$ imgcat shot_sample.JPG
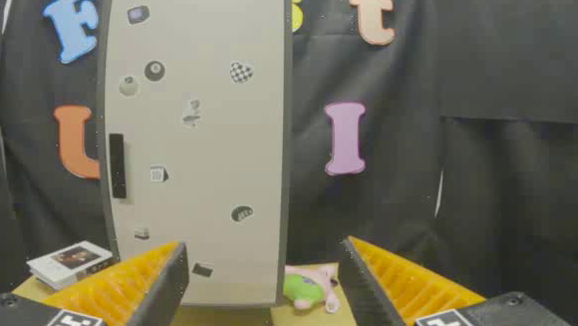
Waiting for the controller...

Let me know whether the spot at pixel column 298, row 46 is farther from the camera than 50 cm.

yes

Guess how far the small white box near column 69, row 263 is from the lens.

approximately 75 cm

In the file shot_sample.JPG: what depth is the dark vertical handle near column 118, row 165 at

approximately 59 cm

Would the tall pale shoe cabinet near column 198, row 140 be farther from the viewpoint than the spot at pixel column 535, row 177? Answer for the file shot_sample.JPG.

no

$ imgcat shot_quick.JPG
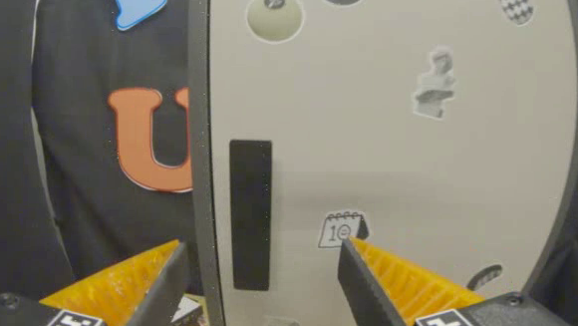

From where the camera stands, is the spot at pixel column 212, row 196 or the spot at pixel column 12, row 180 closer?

the spot at pixel column 212, row 196

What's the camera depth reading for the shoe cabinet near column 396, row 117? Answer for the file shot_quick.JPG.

approximately 25 cm

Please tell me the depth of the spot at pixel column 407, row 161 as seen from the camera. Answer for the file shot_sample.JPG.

approximately 128 cm

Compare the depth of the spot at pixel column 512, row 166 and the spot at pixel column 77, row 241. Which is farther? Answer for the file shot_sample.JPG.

the spot at pixel column 77, row 241

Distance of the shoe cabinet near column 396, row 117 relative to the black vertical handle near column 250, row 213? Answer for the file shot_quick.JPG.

approximately 15 cm

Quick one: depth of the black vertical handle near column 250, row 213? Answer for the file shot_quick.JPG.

approximately 27 cm

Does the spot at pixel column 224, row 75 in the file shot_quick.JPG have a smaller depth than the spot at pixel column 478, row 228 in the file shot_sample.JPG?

yes

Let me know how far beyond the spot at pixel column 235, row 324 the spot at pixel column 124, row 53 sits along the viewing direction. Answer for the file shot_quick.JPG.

approximately 47 cm

